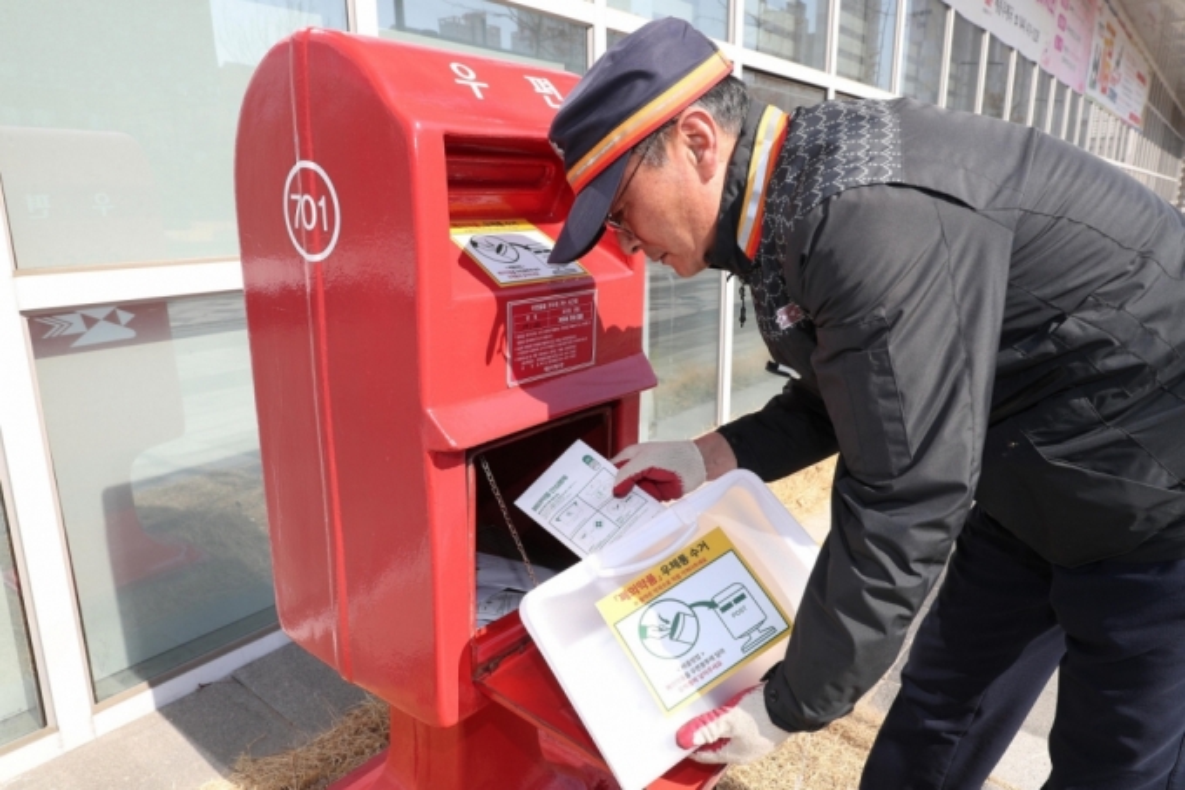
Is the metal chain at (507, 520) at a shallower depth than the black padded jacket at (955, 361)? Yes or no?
no

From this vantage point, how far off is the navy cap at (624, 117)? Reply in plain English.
Roughly 98.8 cm from the viewpoint.

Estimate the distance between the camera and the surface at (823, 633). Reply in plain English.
97.5 cm or so.

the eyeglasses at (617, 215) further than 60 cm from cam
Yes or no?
yes

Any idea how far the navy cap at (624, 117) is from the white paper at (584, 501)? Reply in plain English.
I'd say 41.1 cm.

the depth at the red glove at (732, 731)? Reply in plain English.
The depth is 106.4 cm.

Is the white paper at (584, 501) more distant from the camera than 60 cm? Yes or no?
yes

